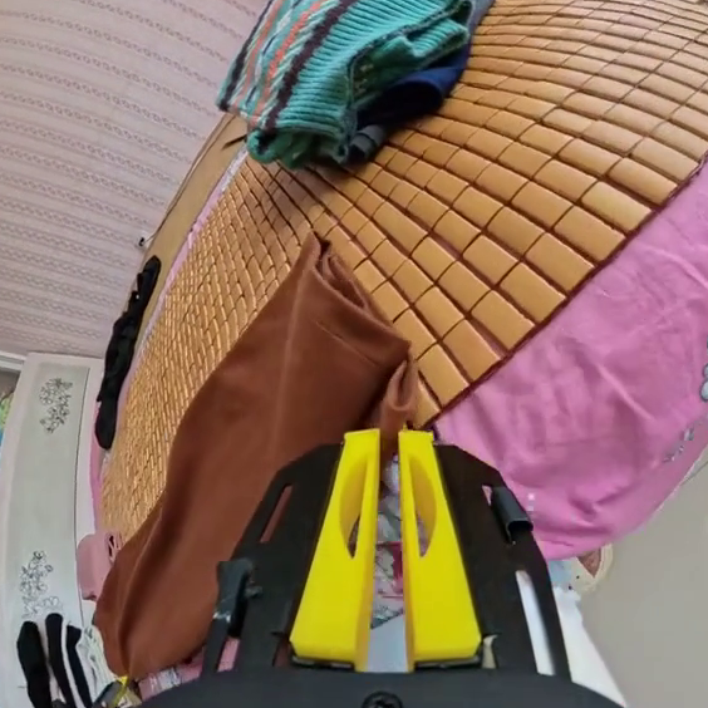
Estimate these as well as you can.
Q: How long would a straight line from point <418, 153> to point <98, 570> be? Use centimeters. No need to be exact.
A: About 118 centimeters
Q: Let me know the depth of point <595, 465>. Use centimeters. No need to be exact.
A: About 15 centimeters
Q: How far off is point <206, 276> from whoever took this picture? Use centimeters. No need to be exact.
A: About 64 centimeters
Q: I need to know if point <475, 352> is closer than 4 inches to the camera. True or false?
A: False
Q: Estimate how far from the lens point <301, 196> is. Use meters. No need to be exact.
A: About 0.43 meters
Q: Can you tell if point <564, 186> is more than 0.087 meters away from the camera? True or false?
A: True
